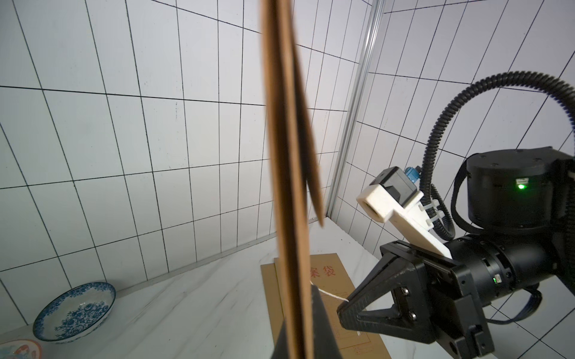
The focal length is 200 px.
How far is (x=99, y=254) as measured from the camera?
47.4 centimetres

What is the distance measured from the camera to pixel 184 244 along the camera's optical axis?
23.44 inches

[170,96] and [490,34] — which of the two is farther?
[490,34]

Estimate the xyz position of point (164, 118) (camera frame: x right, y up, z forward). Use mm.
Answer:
(-292, 129, 442)

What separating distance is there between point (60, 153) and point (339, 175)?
82.4cm

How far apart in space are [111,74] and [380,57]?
73.3 cm

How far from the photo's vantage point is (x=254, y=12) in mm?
464

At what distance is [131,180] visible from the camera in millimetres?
453

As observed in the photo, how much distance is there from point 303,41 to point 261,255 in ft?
2.075

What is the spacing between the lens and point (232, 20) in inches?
17.46

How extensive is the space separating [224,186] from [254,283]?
0.282 metres

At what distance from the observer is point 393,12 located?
2.085 ft

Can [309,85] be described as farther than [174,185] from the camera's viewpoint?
Yes

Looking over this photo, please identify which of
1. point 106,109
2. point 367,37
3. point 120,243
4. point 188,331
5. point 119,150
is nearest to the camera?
point 106,109

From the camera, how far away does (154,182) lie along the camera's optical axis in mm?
482

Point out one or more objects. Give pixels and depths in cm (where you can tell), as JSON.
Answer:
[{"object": "blue-patterned bowl", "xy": [74, 310], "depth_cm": 44.1}, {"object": "bag", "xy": [289, 156]}]

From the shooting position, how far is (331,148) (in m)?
0.822

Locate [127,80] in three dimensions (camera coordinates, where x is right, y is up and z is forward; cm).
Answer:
(-32.5, 17.9, 38.3)
